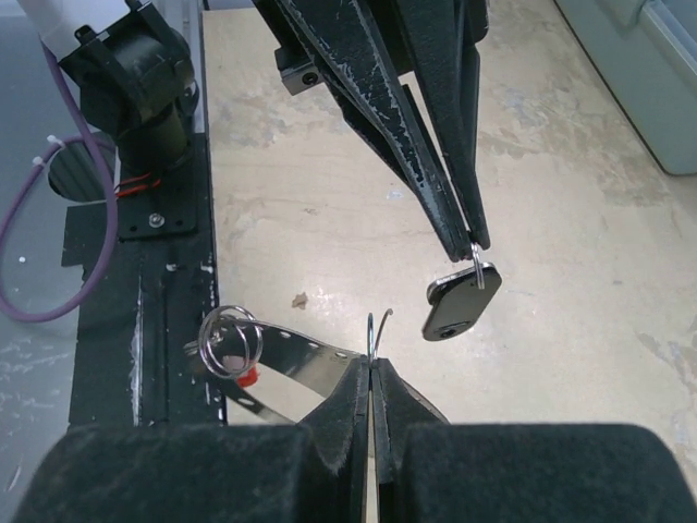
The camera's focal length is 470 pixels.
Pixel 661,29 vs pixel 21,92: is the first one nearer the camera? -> Yes
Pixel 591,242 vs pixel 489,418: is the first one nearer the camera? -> No
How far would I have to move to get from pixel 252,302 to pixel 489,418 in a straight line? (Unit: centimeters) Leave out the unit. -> 22.3
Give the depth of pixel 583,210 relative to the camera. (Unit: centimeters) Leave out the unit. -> 48.0
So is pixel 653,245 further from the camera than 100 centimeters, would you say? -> No
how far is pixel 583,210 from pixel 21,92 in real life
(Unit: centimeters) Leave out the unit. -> 61.9
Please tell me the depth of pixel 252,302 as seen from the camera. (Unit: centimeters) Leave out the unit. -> 42.1
